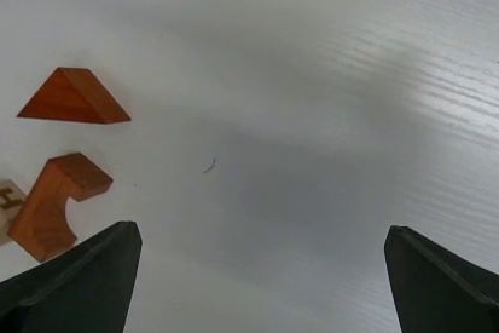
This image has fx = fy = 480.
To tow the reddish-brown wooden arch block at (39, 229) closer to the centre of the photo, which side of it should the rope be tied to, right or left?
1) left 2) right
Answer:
2) right
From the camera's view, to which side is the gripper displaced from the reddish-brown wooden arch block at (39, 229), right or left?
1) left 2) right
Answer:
2) right
